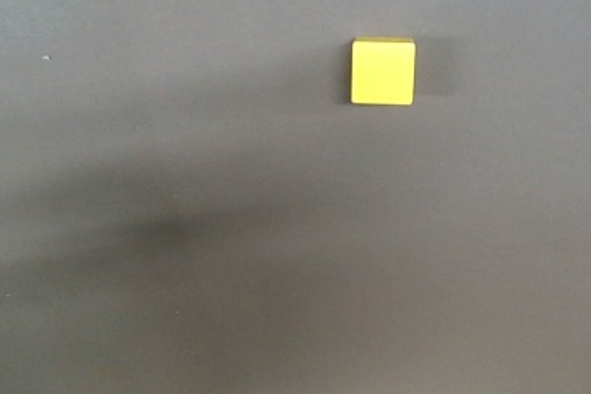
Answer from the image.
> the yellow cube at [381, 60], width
~4.9cm
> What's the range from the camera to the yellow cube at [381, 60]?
~48.4cm
